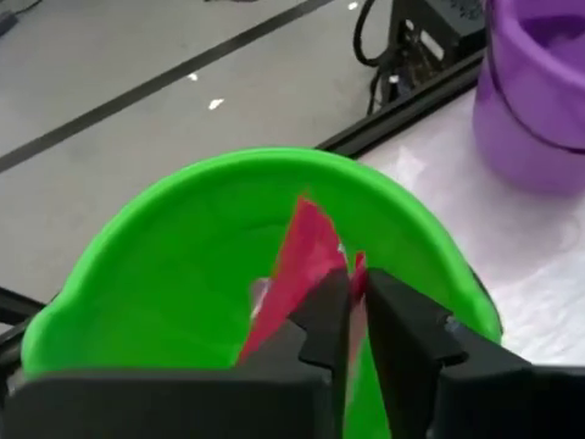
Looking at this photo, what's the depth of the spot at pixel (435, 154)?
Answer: 32.3 cm
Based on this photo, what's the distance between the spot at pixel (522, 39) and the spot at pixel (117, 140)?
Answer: 144.6 cm
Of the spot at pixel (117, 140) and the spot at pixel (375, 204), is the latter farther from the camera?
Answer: Nope
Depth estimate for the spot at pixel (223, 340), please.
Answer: 23.7 cm
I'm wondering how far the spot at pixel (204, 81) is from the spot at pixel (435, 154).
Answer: 134.9 cm
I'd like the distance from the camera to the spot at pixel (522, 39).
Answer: 19.0 cm
